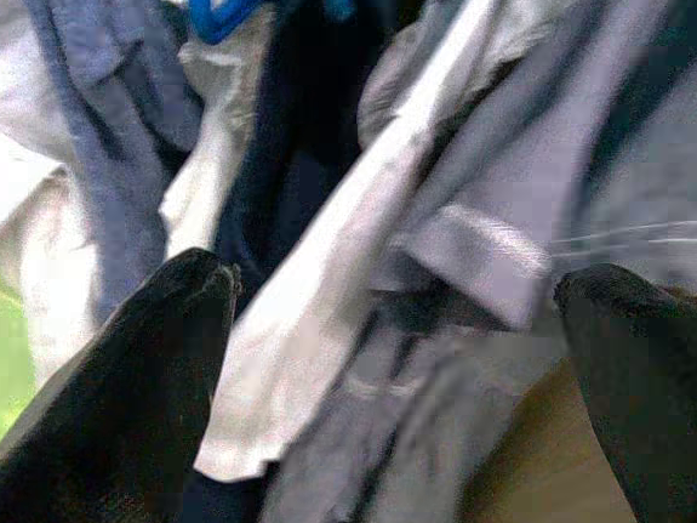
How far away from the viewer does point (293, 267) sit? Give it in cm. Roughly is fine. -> Close to 19 centimeters.
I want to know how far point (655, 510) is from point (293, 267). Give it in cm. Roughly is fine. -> Roughly 14 centimeters in a straight line.
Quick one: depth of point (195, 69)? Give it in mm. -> Its depth is about 219 millimeters.
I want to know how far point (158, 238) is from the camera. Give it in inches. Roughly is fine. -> That's 11 inches.
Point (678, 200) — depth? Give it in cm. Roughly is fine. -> 14 centimeters.
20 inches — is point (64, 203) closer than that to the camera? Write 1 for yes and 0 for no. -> 1
